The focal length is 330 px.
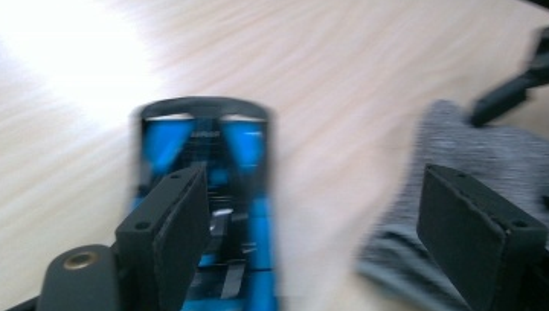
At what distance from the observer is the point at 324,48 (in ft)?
0.90

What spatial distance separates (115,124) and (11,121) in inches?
2.29

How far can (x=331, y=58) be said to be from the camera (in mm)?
265

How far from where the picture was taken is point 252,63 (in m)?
0.25

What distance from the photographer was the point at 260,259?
0.434ft

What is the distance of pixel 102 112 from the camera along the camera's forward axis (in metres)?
0.21

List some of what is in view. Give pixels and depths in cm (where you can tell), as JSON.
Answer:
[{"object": "car", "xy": [211, 212]}, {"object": "cloth", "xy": [485, 159], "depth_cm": 19.2}]

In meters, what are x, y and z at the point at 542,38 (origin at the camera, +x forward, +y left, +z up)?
(0.199, -0.164, 0.071)

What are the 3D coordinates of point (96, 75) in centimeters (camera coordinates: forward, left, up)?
(22.9, 12.1, 5.4)

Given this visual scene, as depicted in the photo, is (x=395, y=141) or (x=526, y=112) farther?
(x=526, y=112)

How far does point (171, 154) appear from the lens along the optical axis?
157mm

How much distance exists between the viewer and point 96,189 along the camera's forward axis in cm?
17.4

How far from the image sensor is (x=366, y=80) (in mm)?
252

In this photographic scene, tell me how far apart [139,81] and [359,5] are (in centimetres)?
22.1

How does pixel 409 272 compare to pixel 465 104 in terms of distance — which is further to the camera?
pixel 465 104

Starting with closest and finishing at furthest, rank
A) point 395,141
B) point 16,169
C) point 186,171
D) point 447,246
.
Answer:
point 447,246
point 186,171
point 16,169
point 395,141

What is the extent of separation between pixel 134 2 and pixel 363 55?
20.0 centimetres
